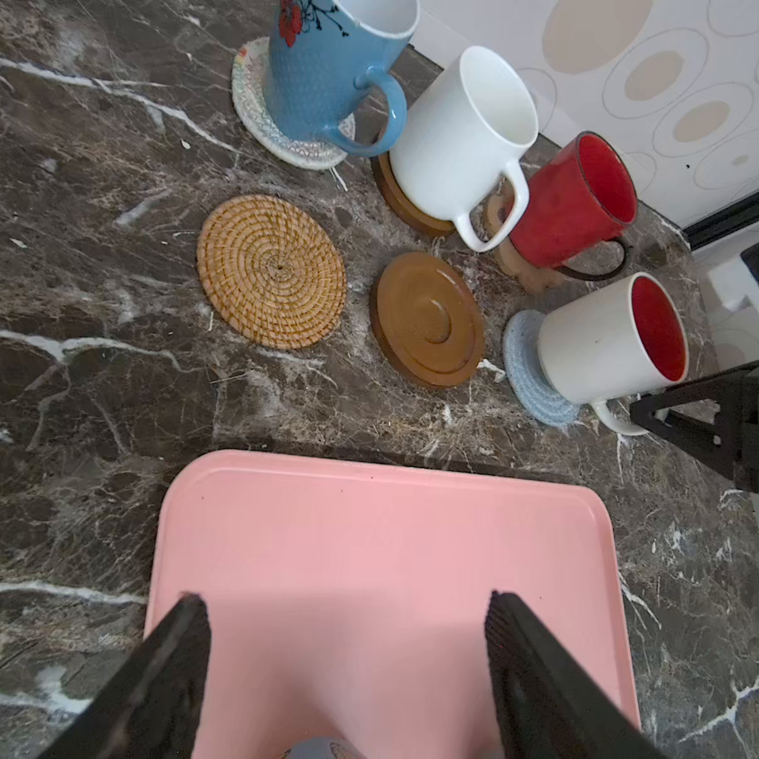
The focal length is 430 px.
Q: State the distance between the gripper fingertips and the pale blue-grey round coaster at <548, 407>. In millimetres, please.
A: approx 359 mm
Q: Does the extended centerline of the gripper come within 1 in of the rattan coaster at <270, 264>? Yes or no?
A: no
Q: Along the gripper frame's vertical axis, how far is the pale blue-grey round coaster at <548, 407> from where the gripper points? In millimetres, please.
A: Go 111 mm down.
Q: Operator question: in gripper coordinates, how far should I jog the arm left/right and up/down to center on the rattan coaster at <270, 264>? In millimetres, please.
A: In the gripper's own frame, pointing the fingers straight at the rattan coaster at <270, 264> calls for a shift of 49 mm left and 23 mm up.
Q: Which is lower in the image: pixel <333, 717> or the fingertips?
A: Pixel <333, 717> is lower in the image.
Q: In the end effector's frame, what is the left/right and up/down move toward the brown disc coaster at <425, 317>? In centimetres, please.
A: It's 6.9 cm right and 2.6 cm down in the gripper's frame.
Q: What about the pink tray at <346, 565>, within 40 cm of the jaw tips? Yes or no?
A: yes
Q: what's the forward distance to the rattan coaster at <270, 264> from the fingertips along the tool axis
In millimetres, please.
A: The rattan coaster at <270, 264> is 233 mm ahead.
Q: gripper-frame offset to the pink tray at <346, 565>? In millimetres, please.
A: Measured from the fingertips in the tool frame, the pink tray at <346, 565> lies 2 mm right, 129 mm down and 129 mm forward.
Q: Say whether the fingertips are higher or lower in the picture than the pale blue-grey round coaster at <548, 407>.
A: The fingertips are lower in the picture.
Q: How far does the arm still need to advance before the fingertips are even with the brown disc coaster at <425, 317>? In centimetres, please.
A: 27.1 cm from the fingertips.
